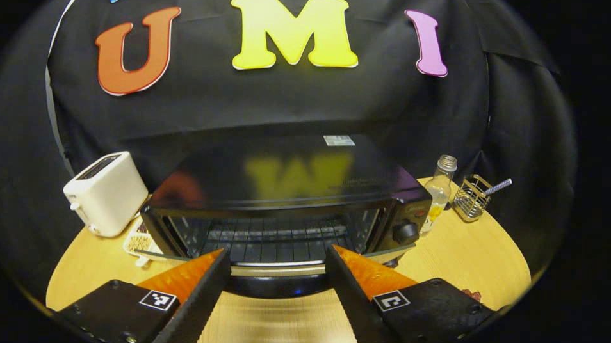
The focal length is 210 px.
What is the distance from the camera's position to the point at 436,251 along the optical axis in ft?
1.019

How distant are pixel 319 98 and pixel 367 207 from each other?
380 millimetres

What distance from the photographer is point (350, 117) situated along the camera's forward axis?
0.512 meters

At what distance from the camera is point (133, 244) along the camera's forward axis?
272 millimetres

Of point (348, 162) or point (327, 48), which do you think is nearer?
point (348, 162)

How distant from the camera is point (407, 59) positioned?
45.7 centimetres

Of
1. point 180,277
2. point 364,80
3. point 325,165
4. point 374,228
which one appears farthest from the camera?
point 364,80

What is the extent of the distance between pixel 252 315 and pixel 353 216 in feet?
0.728

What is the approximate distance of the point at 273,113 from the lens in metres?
0.473

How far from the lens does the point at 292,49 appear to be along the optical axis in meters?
0.414

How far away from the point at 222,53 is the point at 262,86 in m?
0.142

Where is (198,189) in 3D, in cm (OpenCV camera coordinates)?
(-11.1, 2.2, 19.1)

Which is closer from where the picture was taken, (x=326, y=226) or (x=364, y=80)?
(x=326, y=226)

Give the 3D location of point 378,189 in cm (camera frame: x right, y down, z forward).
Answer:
(7.3, 2.0, 19.5)

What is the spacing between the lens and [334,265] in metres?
0.129

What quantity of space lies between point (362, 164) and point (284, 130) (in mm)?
295

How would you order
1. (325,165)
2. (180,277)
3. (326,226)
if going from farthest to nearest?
(326,226)
(325,165)
(180,277)

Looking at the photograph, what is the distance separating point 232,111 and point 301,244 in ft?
1.222

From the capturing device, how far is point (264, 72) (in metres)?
0.427

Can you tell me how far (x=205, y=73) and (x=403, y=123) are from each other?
0.562 metres

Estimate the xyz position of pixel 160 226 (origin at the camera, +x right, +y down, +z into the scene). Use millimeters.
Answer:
(-155, 70, 174)

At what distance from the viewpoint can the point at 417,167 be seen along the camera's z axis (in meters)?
0.634

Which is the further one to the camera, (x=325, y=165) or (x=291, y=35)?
(x=291, y=35)
